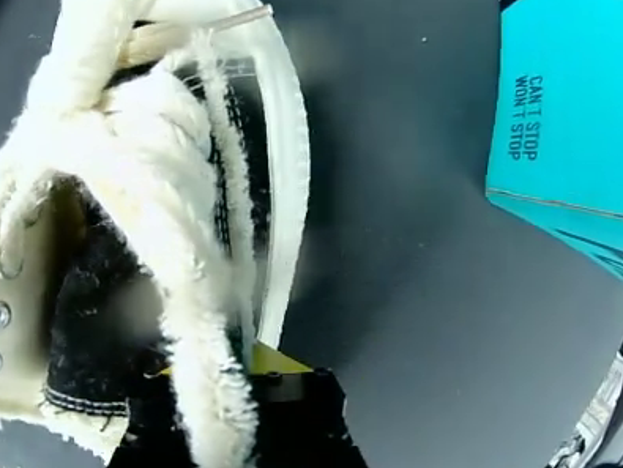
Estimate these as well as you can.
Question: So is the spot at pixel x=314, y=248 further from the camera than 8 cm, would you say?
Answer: Yes

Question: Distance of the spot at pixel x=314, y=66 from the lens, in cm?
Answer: 14.4 cm

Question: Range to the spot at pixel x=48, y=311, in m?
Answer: 0.076 m

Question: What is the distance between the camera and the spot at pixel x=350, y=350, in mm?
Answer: 180 mm

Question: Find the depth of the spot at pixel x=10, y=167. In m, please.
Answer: 0.055 m

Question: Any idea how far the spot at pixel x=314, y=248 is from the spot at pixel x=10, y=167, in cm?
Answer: 13.2 cm

